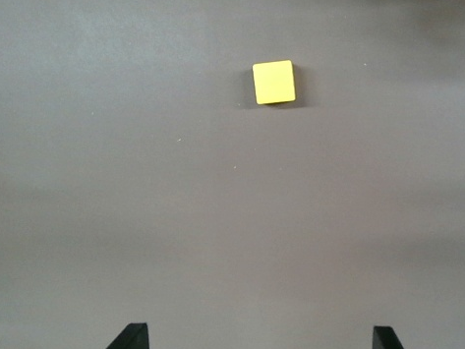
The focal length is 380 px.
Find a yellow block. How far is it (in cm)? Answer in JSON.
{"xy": [274, 87], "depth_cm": 48.5}
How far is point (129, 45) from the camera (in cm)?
52.3
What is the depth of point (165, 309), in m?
0.63
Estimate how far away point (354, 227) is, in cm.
58.2
